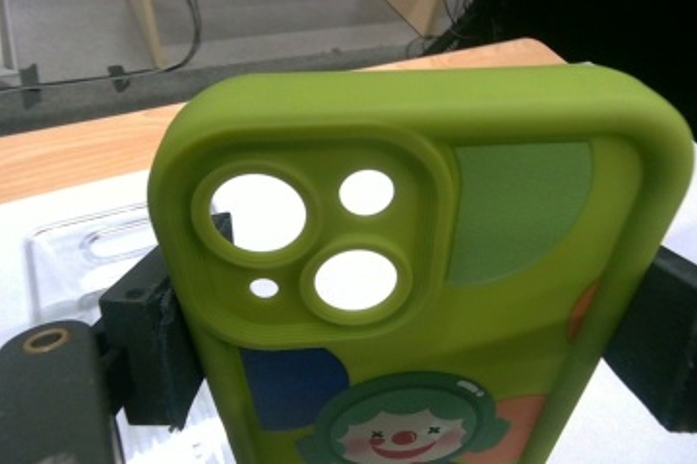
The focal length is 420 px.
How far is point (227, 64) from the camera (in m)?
1.603
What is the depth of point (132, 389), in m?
0.075
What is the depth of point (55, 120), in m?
1.312
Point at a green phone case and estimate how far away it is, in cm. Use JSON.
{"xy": [428, 281], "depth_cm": 7.2}
